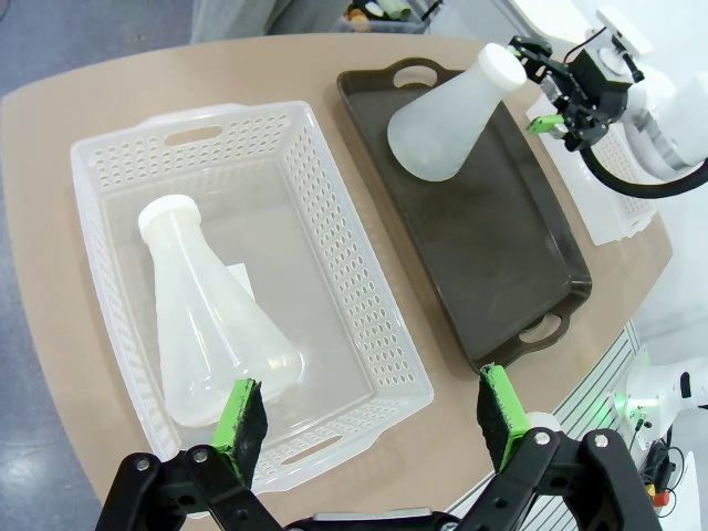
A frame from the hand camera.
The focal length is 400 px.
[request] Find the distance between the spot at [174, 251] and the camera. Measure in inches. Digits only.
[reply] 10.9
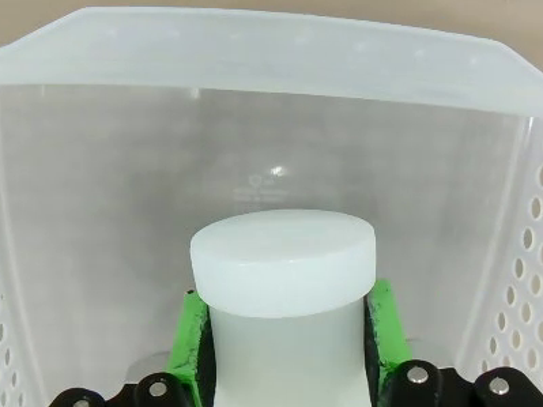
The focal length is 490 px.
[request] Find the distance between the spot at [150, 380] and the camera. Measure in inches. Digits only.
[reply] 4.2
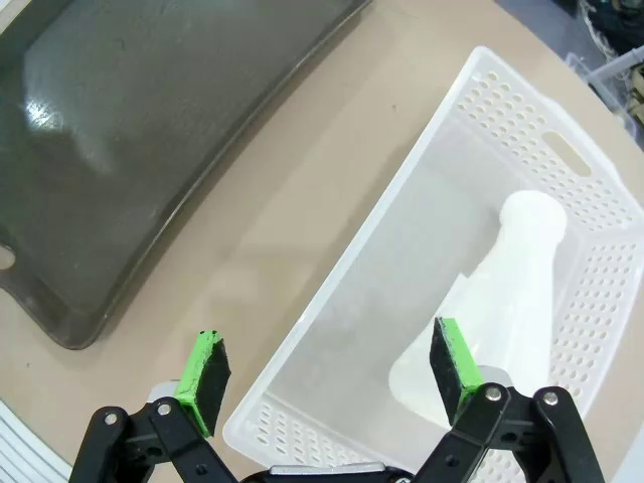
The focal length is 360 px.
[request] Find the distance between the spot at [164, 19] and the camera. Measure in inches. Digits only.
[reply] 9.7
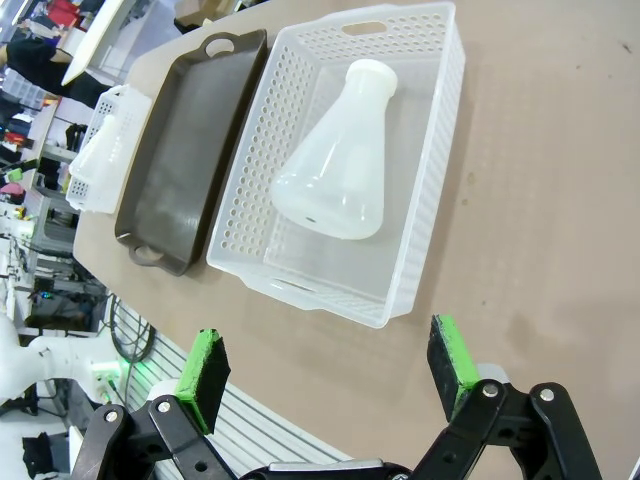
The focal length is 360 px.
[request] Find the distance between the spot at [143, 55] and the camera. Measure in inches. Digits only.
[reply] 33.0
